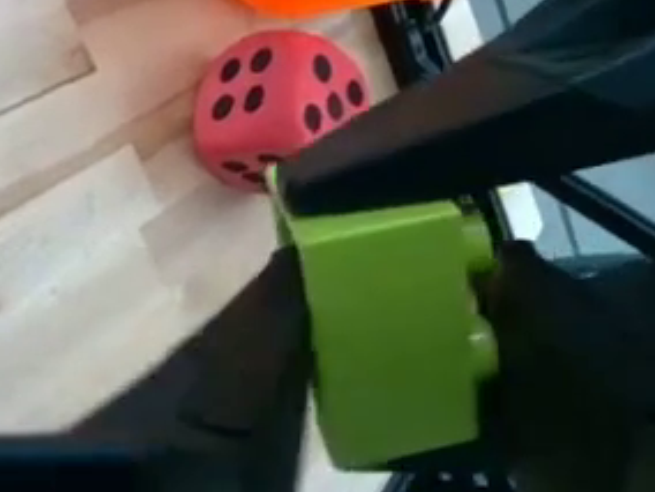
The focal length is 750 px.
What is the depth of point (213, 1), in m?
0.486
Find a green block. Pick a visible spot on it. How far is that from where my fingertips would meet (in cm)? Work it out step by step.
Where the fingertips would meet: at (389, 276), depth ≈ 11.0 cm
Green block: at (393, 262), depth ≈ 9.2 cm
Forward = object depth - fingertip depth = 9.2 - 11.0 = -1.8 cm
Right of the fingertips ≈ -0.1 cm
Down from the fingertips ≈ -0.5 cm
Straight-line distance = √(forward² + right² + down²) = √((-1.8)² + (-0.1)² + (-0.5)²) = 1.9 cm
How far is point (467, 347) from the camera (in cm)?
9.4
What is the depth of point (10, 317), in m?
0.351
